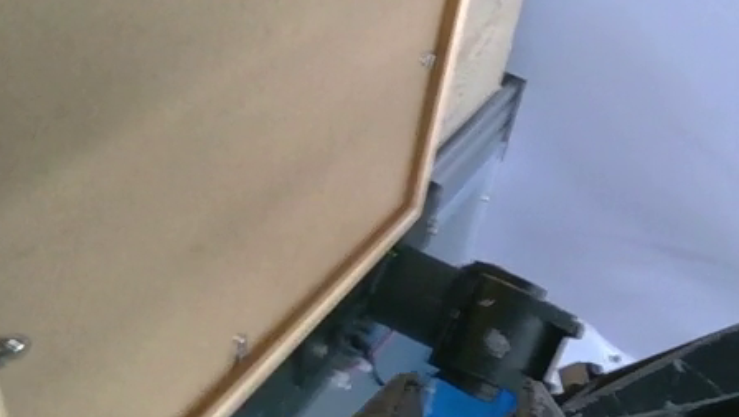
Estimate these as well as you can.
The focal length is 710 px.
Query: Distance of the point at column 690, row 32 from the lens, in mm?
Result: 611 mm.
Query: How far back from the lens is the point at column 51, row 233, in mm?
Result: 231 mm.
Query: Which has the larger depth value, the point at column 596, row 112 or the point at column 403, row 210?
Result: The point at column 596, row 112.
